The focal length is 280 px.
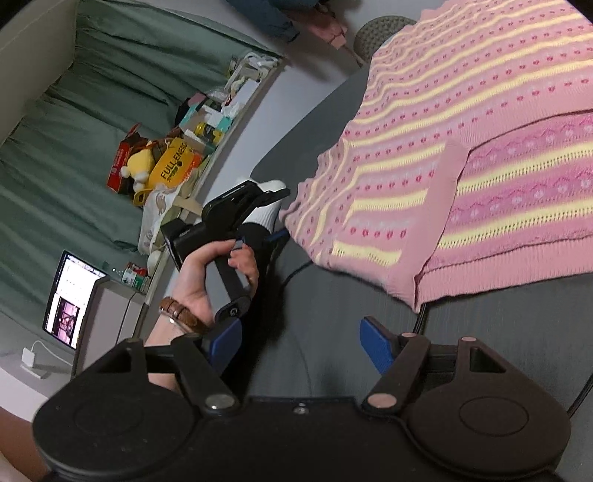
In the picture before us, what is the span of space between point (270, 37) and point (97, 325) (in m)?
1.450

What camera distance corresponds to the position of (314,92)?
1.202 metres

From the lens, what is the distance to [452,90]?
0.702ft

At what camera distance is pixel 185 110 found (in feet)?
4.220

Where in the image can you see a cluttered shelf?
(185, 148)

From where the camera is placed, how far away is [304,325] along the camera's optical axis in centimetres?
29.2

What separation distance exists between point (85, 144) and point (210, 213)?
1432mm

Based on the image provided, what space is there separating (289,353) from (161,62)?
1.574 meters

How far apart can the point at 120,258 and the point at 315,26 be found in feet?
4.662

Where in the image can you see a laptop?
(70,300)

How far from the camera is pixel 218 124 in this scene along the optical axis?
0.916 m

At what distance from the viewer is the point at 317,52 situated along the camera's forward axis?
1.265 m

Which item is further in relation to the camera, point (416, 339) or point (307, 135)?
point (307, 135)

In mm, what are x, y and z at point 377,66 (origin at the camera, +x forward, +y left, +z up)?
(381, -130, 331)

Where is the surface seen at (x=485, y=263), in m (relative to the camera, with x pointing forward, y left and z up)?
(0.139, -0.110, -0.004)

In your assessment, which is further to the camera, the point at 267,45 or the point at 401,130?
the point at 267,45

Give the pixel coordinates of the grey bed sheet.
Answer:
(334,297)

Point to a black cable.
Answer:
(421, 319)

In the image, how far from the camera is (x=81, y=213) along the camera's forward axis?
1012 mm

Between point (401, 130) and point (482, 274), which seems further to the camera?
point (401, 130)

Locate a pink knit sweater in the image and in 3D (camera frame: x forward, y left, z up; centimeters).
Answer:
(463, 130), at (18.8, -13.8, 10.9)

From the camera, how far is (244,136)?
3.051 ft
